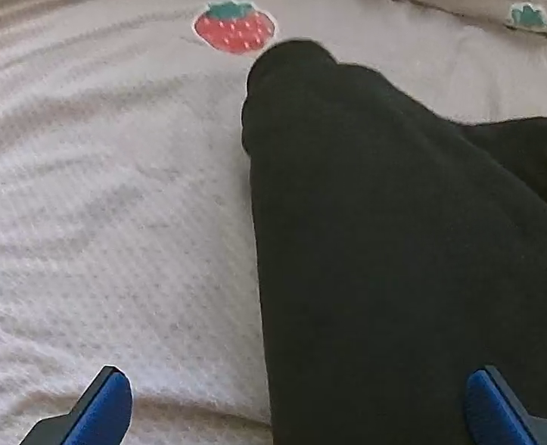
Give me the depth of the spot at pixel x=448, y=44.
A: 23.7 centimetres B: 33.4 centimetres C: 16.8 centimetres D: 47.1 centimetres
B
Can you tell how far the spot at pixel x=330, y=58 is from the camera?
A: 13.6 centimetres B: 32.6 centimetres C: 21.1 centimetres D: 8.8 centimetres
C
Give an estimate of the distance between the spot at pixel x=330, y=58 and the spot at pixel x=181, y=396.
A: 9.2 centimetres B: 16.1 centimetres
B
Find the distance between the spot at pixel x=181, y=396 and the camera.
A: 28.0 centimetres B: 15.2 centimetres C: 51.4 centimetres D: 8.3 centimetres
B
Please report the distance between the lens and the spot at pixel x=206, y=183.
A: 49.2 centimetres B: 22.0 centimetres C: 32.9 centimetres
B
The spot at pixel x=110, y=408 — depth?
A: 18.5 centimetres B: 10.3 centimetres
B
